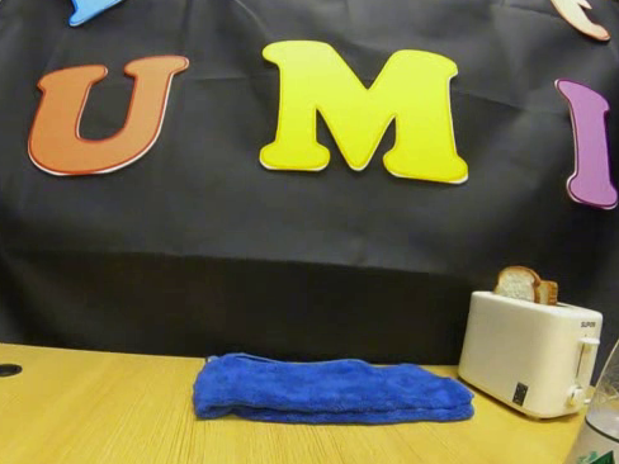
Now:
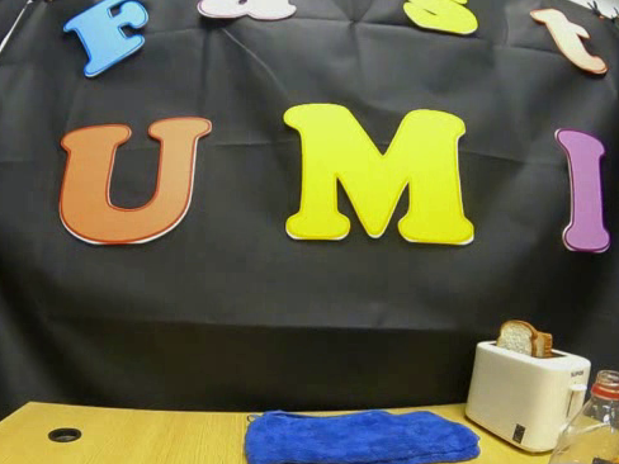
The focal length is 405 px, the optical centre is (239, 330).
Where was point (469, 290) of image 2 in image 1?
[463, 233]
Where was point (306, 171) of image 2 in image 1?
[283, 102]
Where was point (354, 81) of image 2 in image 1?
[340, 24]
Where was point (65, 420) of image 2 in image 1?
[10, 357]
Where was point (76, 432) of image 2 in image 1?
[17, 368]
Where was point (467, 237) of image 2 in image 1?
[460, 176]
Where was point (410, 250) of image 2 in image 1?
[396, 186]
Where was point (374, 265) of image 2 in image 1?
[356, 200]
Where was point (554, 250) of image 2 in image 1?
[558, 201]
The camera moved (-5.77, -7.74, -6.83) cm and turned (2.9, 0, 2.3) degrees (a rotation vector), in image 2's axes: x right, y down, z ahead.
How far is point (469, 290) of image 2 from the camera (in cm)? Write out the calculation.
In image 1: (463, 233)
Lens distortion: too large to triangulate
Depth ≈ 61.7 cm
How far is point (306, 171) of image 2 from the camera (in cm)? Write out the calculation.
In image 1: (283, 102)
Lens distortion: too large to triangulate
Depth ≈ 64.6 cm
